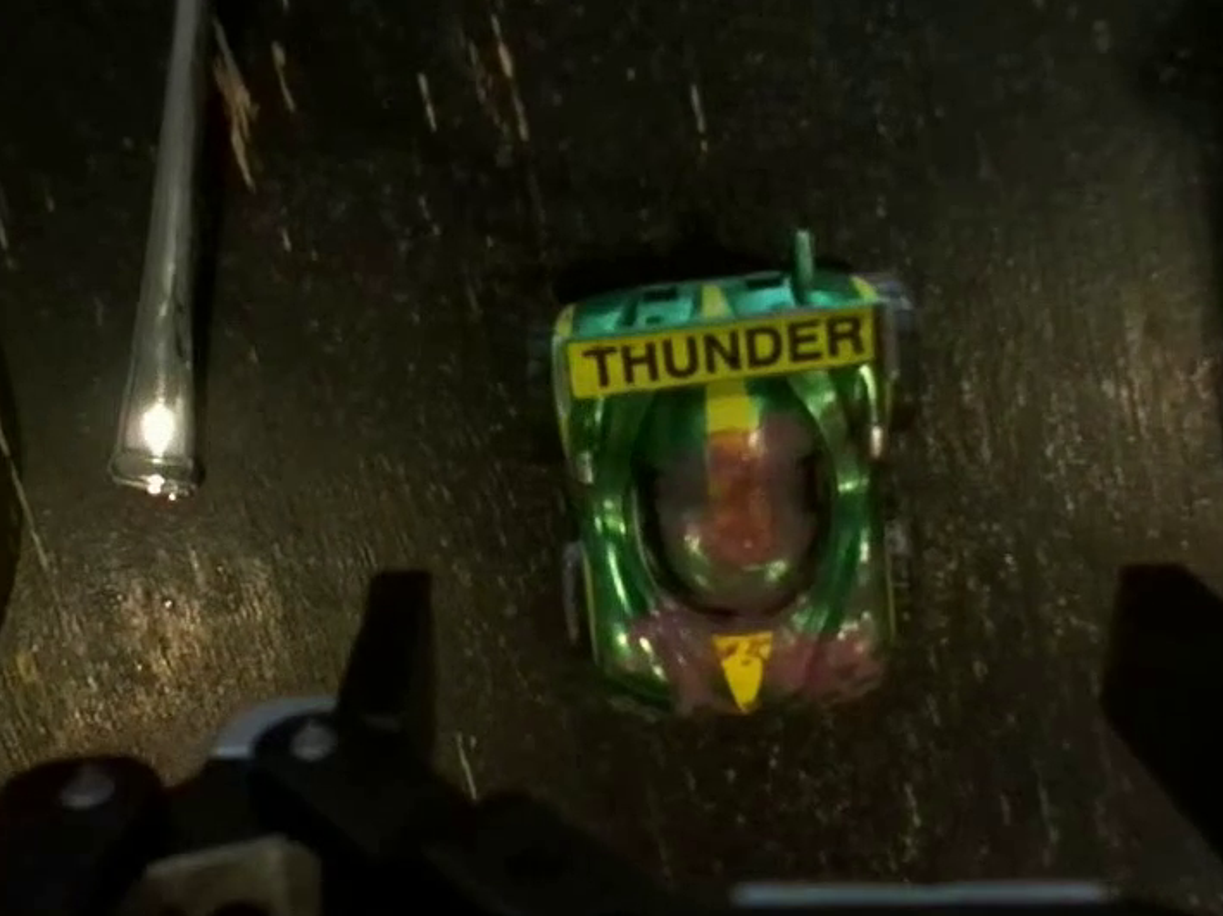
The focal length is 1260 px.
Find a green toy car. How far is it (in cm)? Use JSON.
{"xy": [727, 378], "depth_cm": 19.2}
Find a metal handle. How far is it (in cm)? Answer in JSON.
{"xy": [152, 464], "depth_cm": 24.8}
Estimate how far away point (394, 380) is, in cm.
24.3
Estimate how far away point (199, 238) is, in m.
0.24
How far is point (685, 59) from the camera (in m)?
0.23
